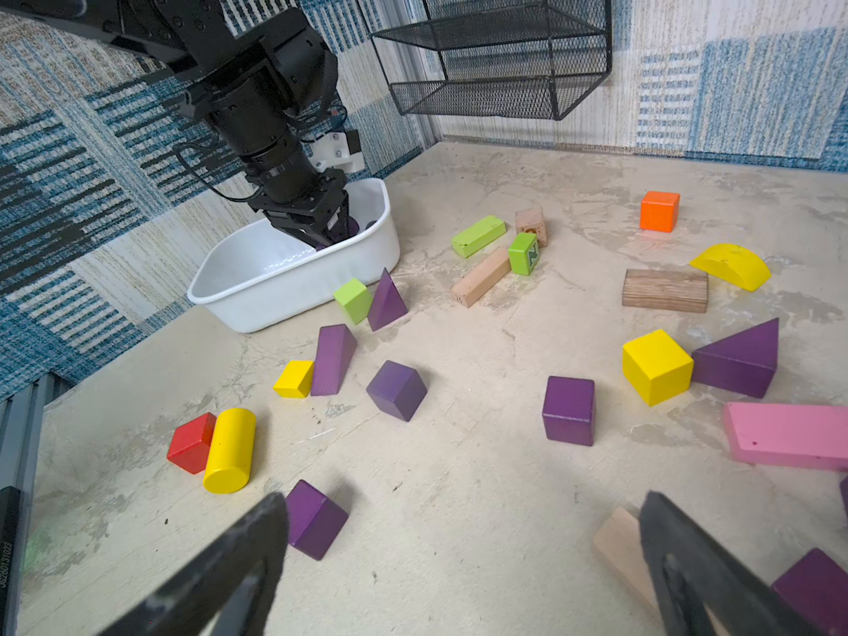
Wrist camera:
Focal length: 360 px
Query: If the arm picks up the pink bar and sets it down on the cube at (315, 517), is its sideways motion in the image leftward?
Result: Yes
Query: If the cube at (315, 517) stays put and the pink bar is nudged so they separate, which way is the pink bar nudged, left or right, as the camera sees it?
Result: Right
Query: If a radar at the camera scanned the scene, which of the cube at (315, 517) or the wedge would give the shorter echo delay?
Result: The cube
